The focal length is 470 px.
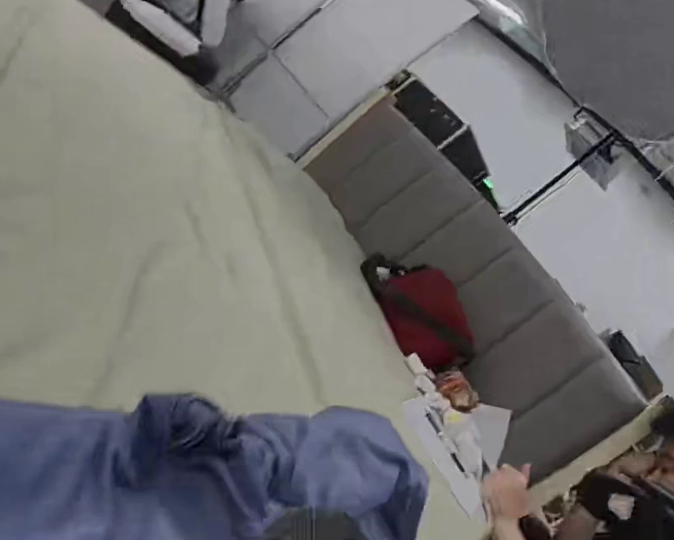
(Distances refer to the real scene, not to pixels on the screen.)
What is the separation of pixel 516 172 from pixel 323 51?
4.415 m

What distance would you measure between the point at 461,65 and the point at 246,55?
525.3 cm

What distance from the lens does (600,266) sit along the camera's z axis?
6019mm

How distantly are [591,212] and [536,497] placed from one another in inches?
250.24

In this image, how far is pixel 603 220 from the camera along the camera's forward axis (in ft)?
19.999

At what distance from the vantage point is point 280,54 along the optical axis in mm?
3319

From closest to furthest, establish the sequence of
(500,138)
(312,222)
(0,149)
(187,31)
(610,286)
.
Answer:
(0,149), (312,222), (187,31), (610,286), (500,138)

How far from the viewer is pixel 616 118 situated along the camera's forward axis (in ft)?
4.342

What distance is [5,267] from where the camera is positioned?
0.252 metres

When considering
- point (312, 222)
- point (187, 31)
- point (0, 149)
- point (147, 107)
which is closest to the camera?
point (0, 149)

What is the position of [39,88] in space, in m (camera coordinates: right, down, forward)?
(-0.322, -0.206, 0.431)

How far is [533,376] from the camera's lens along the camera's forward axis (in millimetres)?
969

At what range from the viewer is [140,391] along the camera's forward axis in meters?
0.289

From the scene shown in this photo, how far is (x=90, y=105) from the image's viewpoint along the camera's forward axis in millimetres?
513

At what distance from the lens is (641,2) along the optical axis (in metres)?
1.162

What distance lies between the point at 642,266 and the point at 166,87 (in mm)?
6698

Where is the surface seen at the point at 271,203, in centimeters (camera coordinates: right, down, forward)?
(-12.3, -12.6, 88.1)

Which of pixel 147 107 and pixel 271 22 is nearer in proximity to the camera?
pixel 147 107

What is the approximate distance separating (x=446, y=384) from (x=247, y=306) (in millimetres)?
549

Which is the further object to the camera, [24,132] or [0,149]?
[24,132]

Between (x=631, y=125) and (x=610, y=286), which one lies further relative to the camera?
(x=610, y=286)

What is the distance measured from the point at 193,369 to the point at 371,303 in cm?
68.9

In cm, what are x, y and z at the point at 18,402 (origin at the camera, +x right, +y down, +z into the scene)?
(-15.7, 6.3, 19.3)
